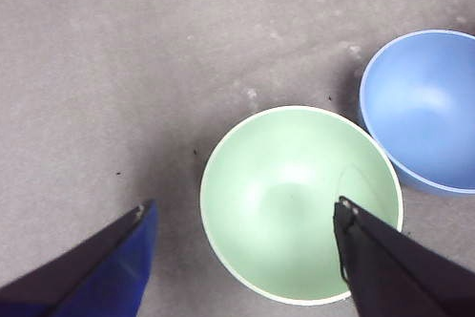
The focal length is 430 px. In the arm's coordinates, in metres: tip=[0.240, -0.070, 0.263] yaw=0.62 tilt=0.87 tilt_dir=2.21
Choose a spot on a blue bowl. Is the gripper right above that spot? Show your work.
Blue bowl: pixel (454, 110)
Spot straight below the gripper: (252, 311)
Gap right in the picture ≈ 0.199 m
Gap up in the picture ≈ 0.180 m
Picture right, in the arm's axes = (cos(yaw), sin(yaw)) = (cos(0.62), sin(0.62)) = (0.814, 0.581)
Picture up, in the arm's axes = (-sin(yaw), cos(yaw)) = (-0.581, 0.814)
Move = gap right * picture right + gap up * picture up = 0.199 * (0.814, 0.581) + 0.180 * (-0.581, 0.814) = (0.057, 0.262) m
Target = tip + move = (0.240, -0.070) + (0.057, 0.262) = (0.297, 0.192) m
Length of the move = sqrt(0.057^2 + 0.262^2) = 0.268 m
Lined up (within 0.02 m)? 0.268 >= 0.02, so no
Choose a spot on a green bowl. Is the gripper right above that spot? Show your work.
Green bowl: pixel (301, 201)
Spot straight below the gripper: (252, 311)
Gap right in the picture ≈ 0.045 m
Gap up in the picture ≈ 0.089 m
Picture right, in the arm's axes = (cos(yaw), sin(yaw)) = (cos(0.62), sin(0.62)) = (0.814, 0.581)
Picture up, in the arm's axes = (-sin(yaw), cos(yaw)) = (-0.581, 0.814)
Move = gap right * picture right + gap up * picture up = 0.045 * (0.814, 0.581) + 0.089 * (-0.581, 0.814) = (-0.015, 0.099) m
Target = tip + move = (0.240, -0.070) + (-0.015, 0.099) = (0.225, 0.029) m
Length of the move = sqrt((-0.015)^2 + 0.099^2) = 0.100 m
Lined up (within 0.02 m)? 0.100 >= 0.02, so no
